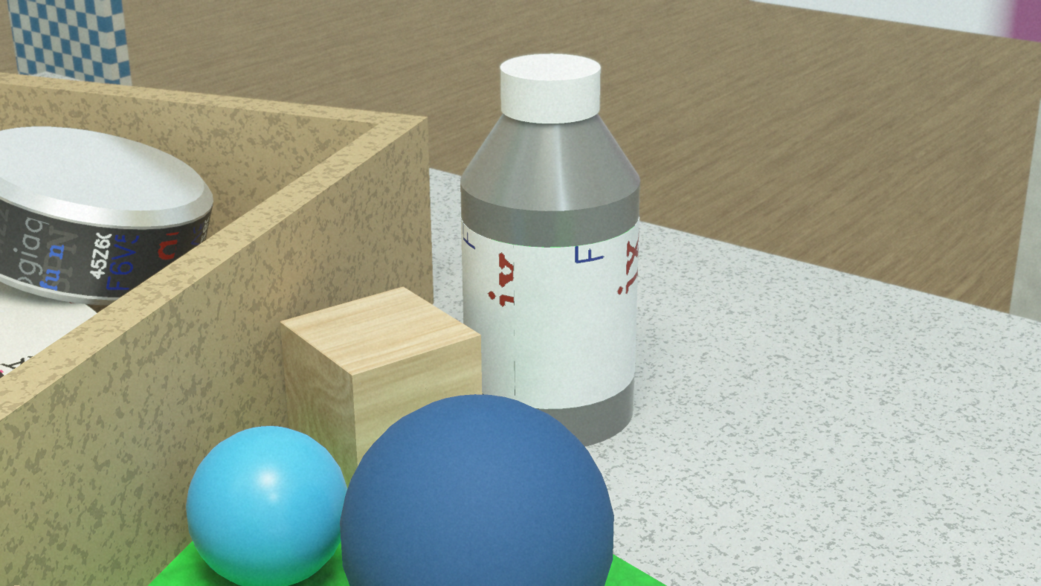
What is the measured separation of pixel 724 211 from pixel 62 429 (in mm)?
2996

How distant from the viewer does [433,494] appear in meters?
0.321

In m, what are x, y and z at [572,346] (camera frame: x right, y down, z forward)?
(0.016, 0.016, 0.439)

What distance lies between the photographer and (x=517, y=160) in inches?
16.75

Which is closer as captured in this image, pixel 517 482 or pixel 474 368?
pixel 517 482

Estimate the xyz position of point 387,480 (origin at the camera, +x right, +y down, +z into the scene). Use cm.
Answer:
(-3.0, 4.3, 32.8)

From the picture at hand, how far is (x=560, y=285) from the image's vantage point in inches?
16.95

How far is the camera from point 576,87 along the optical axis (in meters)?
0.421

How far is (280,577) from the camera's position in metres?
0.370

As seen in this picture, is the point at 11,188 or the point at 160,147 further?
the point at 160,147

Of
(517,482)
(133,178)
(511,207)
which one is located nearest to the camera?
(517,482)

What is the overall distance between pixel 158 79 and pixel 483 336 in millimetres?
4061

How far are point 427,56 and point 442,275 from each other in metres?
4.031

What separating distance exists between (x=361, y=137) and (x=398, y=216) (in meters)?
0.031

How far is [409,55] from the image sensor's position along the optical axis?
179.26 inches

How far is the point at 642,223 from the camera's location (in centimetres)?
63.3

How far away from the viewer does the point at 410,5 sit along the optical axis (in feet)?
17.034
